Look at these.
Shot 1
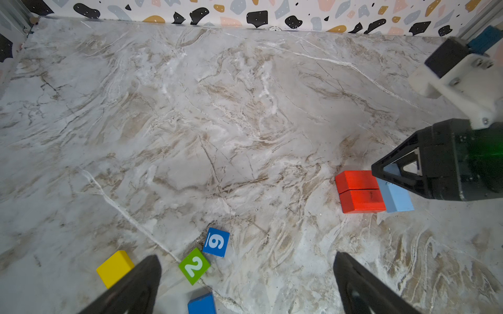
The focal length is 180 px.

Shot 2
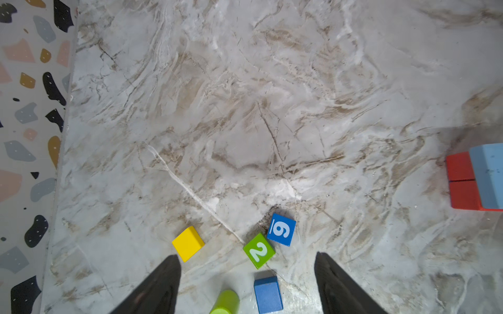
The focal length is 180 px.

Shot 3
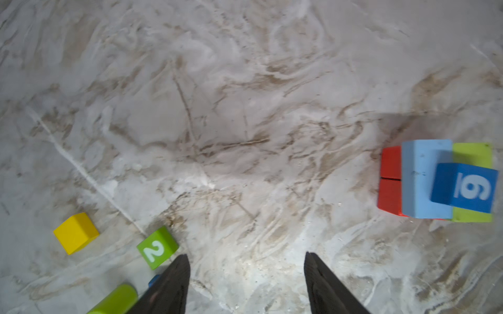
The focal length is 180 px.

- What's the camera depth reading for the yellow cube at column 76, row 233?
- ~19.1 cm
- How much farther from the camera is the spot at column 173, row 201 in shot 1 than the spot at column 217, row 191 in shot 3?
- 7.0 cm
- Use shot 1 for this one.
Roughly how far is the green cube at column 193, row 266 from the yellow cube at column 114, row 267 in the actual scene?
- ~9.6 cm
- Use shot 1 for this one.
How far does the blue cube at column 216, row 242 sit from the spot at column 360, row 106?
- ~39.0 cm
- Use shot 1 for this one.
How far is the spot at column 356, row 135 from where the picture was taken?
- ~35.5 cm
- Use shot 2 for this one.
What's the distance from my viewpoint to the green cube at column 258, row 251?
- ~22.0 cm
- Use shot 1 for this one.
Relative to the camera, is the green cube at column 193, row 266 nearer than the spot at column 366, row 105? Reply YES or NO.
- YES
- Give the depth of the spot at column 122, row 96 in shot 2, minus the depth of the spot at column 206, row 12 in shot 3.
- 9.7 cm
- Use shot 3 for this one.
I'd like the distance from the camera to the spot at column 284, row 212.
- ~19.4 cm
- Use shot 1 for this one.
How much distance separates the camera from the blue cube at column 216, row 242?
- ~24.0 cm
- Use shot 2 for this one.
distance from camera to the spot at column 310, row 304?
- ~21.8 cm
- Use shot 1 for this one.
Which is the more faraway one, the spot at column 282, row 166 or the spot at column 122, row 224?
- the spot at column 282, row 166
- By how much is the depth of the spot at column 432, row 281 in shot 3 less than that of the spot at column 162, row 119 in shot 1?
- 13.3 cm
